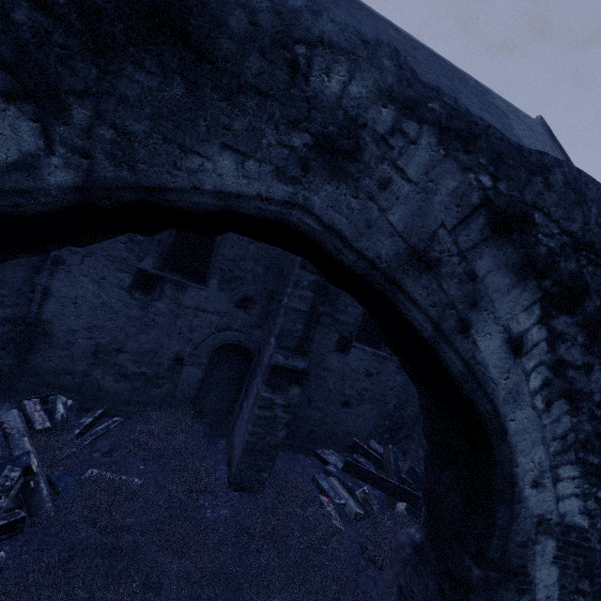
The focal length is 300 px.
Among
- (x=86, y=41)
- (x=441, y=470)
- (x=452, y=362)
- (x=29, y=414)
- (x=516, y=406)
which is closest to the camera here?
(x=86, y=41)

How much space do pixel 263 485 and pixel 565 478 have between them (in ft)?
13.3

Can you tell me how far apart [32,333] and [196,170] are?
5416 mm

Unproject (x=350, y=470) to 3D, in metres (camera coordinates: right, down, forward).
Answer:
(1.01, 3.43, 6.04)

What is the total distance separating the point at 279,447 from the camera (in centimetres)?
491

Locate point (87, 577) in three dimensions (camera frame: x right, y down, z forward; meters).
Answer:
(-1.89, 2.47, 2.67)

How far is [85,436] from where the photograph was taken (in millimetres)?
4633

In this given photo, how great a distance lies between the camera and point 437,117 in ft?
6.08

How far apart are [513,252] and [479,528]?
2.10m

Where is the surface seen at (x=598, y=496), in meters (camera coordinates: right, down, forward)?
(2.35, 1.54, 2.37)

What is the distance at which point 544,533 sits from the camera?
2.30 metres

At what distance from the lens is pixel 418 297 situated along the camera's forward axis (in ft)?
6.31

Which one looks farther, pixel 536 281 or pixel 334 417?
pixel 334 417

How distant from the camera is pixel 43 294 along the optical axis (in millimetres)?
5078

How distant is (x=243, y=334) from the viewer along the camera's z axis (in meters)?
6.04

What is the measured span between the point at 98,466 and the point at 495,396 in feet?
16.8

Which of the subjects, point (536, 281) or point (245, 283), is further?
point (245, 283)

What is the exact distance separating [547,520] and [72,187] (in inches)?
153

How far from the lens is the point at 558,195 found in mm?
2041

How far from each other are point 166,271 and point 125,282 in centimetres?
75

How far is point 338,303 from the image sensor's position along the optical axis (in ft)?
21.4

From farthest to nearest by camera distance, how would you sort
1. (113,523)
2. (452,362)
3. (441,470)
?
(113,523)
(441,470)
(452,362)

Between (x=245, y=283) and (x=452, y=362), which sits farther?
(x=245, y=283)
